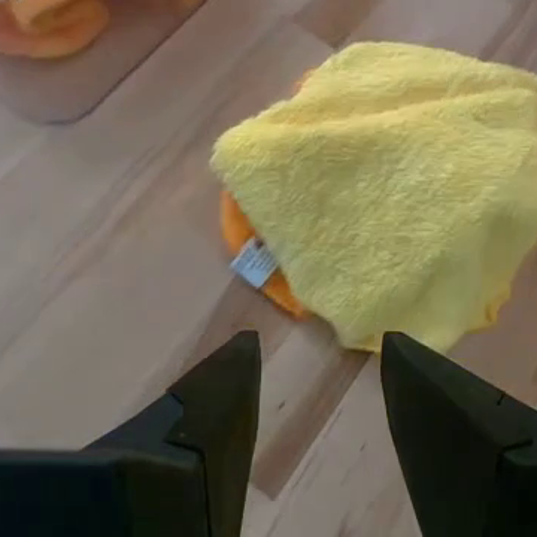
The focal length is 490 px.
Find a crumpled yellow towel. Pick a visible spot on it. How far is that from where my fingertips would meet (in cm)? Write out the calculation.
Where the fingertips would meet: at (327, 357), depth ≈ 11.0 cm
Crumpled yellow towel: at (400, 178), depth ≈ 23.5 cm
Forward = object depth − fingertip depth = 23.5 − 11.0 = 12.5 cm
Right of the fingertips ≈ 4.7 cm
Down from the fingertips ≈ -6.5 cm
Straight-line distance = √(forward² + right² + down²) = √(12.5² + 4.7² + (-6.5)²) = 14.9 cm
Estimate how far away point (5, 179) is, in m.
0.265
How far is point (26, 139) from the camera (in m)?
0.273
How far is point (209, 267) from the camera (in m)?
0.272
